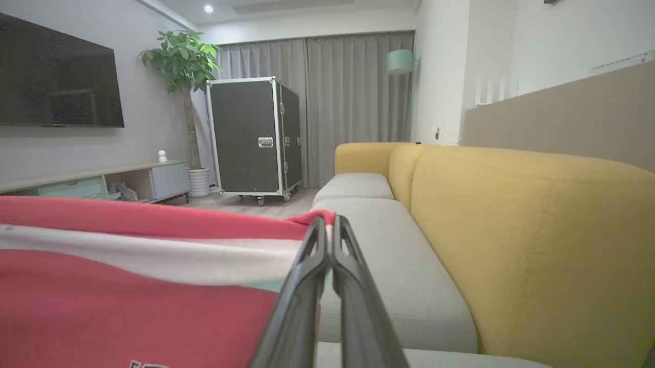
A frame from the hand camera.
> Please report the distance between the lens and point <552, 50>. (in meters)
1.128 m
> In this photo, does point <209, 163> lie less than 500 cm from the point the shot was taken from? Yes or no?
yes
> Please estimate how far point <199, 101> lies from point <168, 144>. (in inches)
33.2 in
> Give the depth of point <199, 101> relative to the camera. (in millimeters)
3441 mm
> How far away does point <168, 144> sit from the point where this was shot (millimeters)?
2984 mm
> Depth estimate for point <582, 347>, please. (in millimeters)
463 mm
